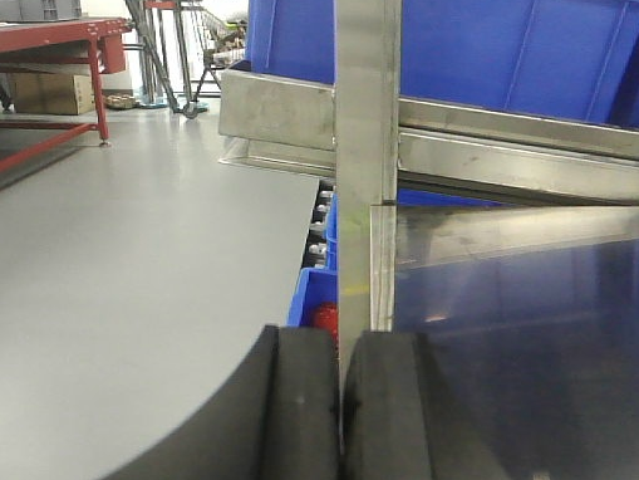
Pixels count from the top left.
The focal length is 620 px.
Q1. I need the actual distance from point [15, 455] to point [217, 421], not the on-screen one. Answer in a sentence.
A1. A straight line from point [15, 455] to point [217, 421] would be 1346 mm long.

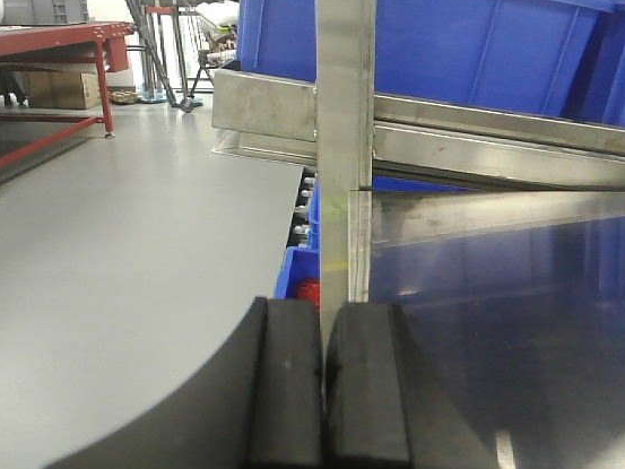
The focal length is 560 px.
Q2. I need the actual distance from point [497, 396] to point [314, 342], not the on-screen one. Answer in a sentence.
A2. A straight line from point [497, 396] to point [314, 342] would be 243 mm long.

